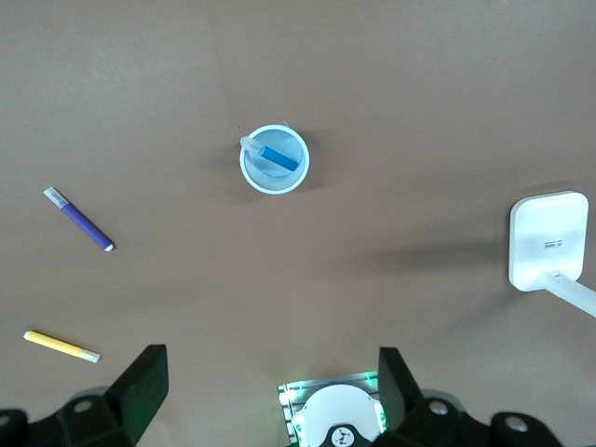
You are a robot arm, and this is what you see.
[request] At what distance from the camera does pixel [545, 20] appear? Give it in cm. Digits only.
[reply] 50.8
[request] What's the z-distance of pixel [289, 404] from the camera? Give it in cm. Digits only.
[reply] 71.4
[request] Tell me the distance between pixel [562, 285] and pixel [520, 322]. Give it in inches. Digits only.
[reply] 5.1
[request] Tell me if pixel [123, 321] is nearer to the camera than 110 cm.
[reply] yes
